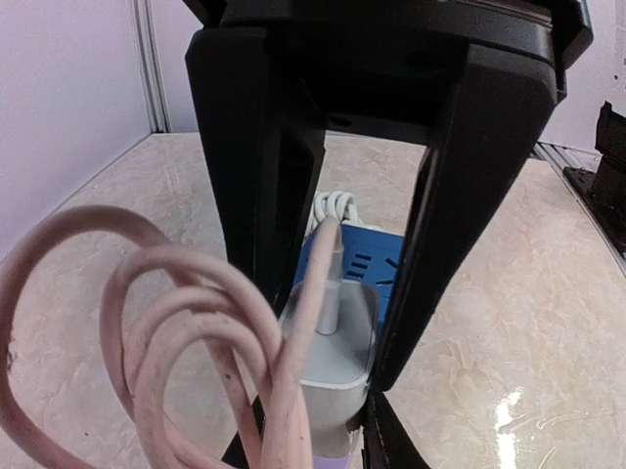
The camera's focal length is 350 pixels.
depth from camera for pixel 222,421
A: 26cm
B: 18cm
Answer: B
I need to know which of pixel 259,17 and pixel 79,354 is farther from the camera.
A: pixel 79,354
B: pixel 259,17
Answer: A
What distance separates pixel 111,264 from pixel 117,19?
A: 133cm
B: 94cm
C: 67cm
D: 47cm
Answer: D
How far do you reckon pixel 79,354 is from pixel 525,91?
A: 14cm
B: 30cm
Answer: B
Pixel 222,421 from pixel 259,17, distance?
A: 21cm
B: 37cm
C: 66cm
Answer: A
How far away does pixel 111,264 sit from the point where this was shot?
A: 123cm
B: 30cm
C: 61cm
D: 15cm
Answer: B
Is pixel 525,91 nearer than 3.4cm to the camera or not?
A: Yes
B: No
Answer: B
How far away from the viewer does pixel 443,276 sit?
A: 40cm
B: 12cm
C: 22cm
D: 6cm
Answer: D
